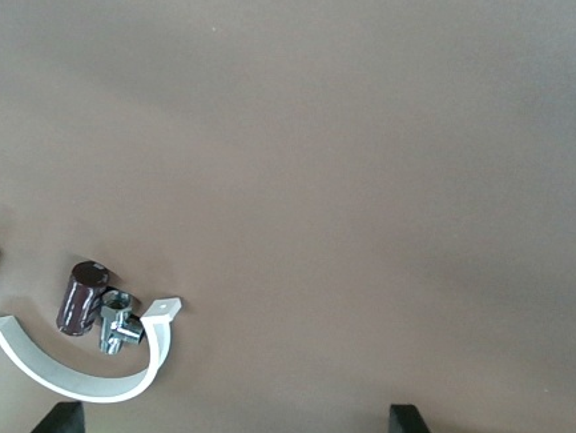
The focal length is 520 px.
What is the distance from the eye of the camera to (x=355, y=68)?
310 millimetres

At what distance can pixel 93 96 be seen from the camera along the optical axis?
0.35 m

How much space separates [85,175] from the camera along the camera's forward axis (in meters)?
0.37

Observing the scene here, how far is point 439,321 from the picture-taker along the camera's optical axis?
14.96 inches

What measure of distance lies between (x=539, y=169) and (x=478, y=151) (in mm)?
38

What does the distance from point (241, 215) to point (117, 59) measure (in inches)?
5.16

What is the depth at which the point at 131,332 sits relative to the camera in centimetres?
41.8

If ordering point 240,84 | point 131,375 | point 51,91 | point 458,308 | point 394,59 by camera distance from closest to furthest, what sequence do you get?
point 394,59 < point 240,84 < point 51,91 < point 458,308 < point 131,375

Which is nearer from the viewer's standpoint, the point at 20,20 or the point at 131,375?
the point at 20,20

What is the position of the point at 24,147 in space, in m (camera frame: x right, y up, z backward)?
(-0.194, 0.051, -0.373)

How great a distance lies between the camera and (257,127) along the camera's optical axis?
0.34 meters

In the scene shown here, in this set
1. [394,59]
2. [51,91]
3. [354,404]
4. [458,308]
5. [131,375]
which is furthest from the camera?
[131,375]

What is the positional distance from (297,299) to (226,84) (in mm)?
166

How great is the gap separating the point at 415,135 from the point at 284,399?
255 mm

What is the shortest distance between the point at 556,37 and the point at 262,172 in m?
0.19

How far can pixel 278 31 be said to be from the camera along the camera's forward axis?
30.8 centimetres

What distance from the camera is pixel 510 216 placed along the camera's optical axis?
33.5 cm

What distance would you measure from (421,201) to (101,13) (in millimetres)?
234

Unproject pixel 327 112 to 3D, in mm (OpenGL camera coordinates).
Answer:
(24, 64, -324)

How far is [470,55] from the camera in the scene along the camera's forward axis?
0.972ft

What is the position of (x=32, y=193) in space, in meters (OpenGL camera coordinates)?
(-0.197, 0.018, -0.390)

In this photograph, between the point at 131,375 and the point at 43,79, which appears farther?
the point at 131,375

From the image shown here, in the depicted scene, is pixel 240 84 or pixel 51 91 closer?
pixel 240 84
